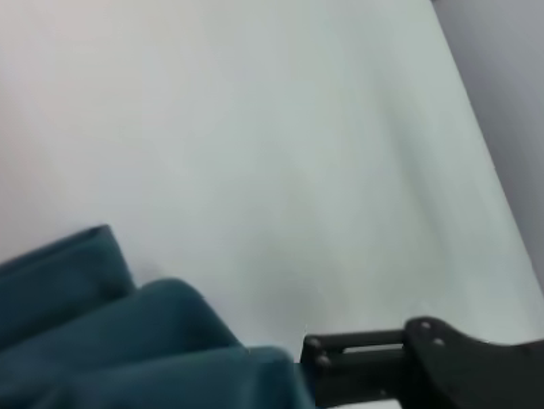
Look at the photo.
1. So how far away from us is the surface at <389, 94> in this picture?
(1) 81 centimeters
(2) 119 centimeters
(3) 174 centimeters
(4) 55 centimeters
4
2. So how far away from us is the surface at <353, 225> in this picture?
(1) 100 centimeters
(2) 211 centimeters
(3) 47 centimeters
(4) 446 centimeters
3
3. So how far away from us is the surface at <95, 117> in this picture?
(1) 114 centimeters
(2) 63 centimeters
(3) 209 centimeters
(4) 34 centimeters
4
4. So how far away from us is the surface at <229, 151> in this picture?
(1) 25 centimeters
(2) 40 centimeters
2
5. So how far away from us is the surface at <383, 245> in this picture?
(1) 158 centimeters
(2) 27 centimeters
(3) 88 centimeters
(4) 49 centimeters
4
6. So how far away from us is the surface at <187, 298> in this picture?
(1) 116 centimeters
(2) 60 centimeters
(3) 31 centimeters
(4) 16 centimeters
3
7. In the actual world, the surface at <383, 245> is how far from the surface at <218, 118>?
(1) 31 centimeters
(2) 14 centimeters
2
